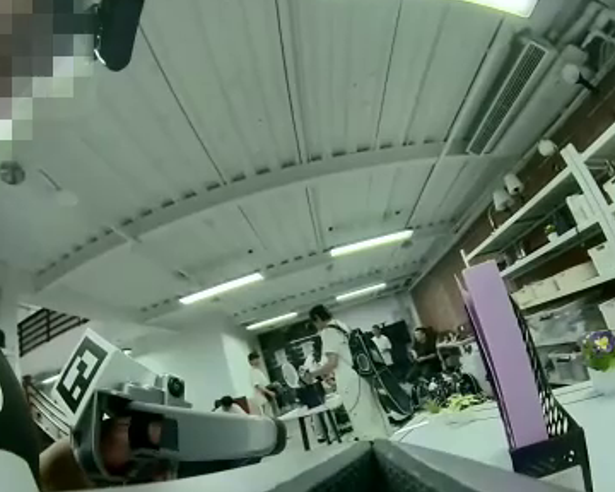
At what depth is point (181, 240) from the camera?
326.9 centimetres

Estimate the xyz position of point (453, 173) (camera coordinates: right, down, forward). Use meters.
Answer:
(1.886, -1.068, 3.173)

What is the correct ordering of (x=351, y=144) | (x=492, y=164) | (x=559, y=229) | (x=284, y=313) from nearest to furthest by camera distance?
(x=559, y=229)
(x=351, y=144)
(x=492, y=164)
(x=284, y=313)

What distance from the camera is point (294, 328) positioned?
247.27 inches

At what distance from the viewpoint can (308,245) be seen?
13.982 ft

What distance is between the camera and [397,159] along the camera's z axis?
2569 mm

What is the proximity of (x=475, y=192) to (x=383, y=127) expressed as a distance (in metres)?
2.292

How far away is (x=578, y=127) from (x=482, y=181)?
5.710 feet

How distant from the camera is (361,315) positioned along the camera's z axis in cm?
548.6

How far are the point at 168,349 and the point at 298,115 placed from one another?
5663 millimetres

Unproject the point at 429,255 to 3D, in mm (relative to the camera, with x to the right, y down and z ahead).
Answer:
(2666, 123, 5330)

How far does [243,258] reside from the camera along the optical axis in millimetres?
4125

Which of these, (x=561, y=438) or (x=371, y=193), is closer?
(x=561, y=438)

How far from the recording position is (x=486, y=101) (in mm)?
2081

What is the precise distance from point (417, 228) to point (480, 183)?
1361 mm

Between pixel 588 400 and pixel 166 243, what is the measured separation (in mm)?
3789

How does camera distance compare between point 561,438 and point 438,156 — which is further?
point 438,156

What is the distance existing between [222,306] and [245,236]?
8.764 ft

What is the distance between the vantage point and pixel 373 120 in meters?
2.316

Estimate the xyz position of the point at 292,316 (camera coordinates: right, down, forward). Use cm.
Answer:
(-38.1, 165.3, 605.7)

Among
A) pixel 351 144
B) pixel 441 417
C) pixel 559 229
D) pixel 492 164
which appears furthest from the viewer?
pixel 492 164

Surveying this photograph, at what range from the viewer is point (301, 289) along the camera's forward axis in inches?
232.52

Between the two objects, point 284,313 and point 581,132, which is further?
point 284,313
